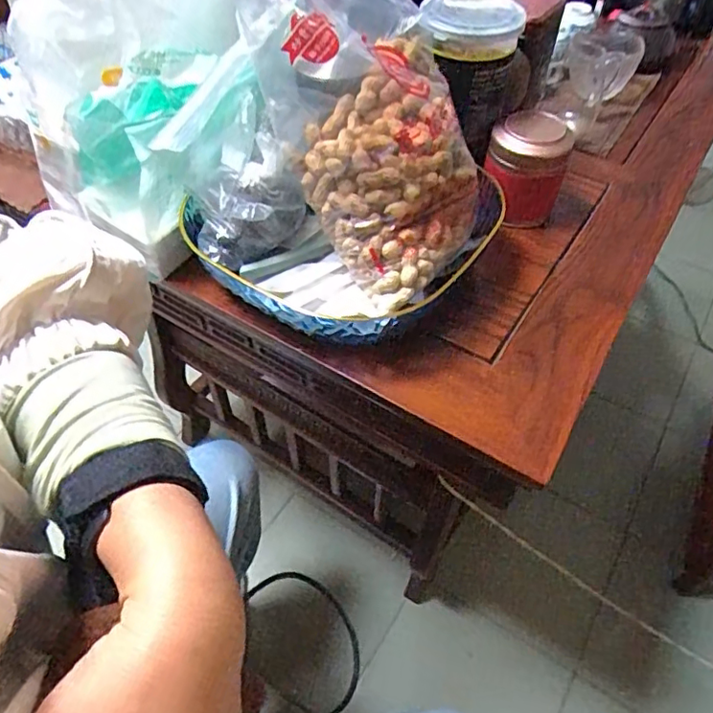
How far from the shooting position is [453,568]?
1.050m

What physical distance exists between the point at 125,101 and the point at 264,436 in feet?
2.565

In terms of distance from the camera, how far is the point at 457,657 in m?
1.011

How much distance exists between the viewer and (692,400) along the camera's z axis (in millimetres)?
1378

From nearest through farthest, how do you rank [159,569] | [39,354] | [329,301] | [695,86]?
[159,569]
[39,354]
[329,301]
[695,86]

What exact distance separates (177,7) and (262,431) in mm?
777

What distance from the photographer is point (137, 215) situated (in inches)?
17.77

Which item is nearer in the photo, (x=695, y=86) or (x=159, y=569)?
(x=159, y=569)

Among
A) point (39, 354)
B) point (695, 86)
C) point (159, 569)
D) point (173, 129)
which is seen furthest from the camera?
point (695, 86)

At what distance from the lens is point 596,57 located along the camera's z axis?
0.700 metres

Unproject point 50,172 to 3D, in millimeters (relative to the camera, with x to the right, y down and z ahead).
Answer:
(-272, -163, 507)

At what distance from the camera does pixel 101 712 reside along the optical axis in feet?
0.612

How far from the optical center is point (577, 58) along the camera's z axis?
77.0 cm

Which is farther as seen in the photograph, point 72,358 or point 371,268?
point 371,268

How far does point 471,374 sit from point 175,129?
26.8 cm

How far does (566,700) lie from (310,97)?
1.035 m

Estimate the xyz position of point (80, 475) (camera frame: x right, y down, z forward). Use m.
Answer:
(-0.120, 0.052, 0.248)

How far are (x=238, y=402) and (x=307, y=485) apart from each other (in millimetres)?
230

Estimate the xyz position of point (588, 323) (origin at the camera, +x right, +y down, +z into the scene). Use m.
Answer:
(0.189, -0.027, 0.464)

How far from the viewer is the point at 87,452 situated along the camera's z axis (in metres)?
0.256

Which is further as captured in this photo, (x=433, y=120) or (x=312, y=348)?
(x=312, y=348)

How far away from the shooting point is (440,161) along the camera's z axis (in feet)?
1.314

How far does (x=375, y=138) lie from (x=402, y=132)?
0.063 feet
